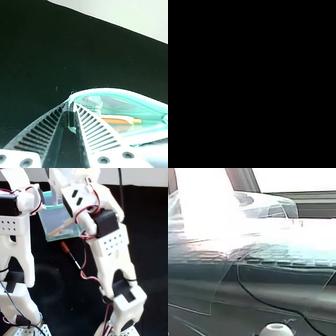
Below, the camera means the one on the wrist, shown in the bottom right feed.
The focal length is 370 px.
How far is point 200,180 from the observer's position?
33.68 inches

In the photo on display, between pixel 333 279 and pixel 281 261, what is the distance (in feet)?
0.272

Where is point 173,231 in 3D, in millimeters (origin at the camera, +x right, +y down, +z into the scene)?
(-124, -32, 617)

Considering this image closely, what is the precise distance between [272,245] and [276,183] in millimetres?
445

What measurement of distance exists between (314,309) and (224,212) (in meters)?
0.316

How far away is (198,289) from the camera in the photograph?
1.616ft

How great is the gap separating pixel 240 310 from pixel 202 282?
61 mm

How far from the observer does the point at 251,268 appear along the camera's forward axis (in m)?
0.483

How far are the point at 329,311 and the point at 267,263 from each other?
0.123 m

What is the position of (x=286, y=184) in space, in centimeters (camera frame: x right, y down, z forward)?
(8.8, -17.4, 97.5)

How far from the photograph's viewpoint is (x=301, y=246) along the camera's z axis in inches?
21.91

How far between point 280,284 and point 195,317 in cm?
11.6

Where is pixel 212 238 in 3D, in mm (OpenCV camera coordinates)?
(-62, -21, 602)

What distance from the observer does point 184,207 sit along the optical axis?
69.3 centimetres

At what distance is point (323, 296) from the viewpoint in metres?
0.412

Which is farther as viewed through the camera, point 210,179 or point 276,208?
point 210,179

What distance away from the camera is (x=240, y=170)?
88.7cm

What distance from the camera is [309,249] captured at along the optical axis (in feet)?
1.757

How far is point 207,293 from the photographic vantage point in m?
0.484
